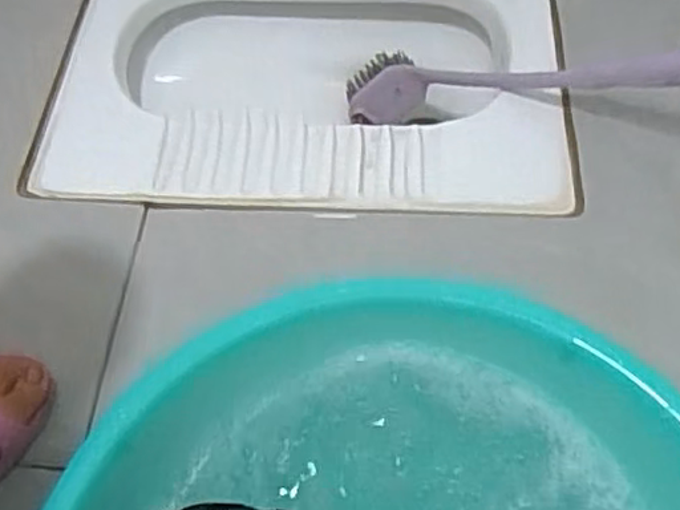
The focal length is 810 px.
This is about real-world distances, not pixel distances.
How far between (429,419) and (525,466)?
0.068 m

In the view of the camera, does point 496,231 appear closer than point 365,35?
Yes

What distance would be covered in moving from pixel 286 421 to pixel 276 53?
0.591 meters

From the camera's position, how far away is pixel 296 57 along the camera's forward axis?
1.027m

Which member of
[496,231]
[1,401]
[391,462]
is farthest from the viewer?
[496,231]

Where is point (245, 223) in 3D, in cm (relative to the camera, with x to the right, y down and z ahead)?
(-9.2, -3.1, 78.4)

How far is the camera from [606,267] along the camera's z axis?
74.9 centimetres

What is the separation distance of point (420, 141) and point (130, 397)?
0.435 meters

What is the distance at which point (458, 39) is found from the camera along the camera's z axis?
983 millimetres

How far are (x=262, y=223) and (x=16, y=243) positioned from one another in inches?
9.28

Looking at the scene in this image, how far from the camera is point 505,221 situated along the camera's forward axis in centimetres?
76.6

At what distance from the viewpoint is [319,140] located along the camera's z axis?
85.1 centimetres

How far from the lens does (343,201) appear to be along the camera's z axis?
0.778m

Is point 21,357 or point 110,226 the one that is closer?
point 21,357

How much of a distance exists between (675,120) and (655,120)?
0.018m

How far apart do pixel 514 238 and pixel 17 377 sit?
451mm

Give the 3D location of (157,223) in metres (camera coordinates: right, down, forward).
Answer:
(-0.179, -0.031, 0.788)

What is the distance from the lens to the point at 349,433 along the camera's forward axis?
0.569 meters

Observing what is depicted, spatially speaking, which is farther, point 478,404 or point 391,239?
point 391,239

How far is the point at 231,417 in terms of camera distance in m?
0.579

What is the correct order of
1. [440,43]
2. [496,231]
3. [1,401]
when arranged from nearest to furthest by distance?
[1,401], [496,231], [440,43]

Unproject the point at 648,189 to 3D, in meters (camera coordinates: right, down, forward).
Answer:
(0.292, -0.064, 0.773)

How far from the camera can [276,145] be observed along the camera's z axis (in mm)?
860
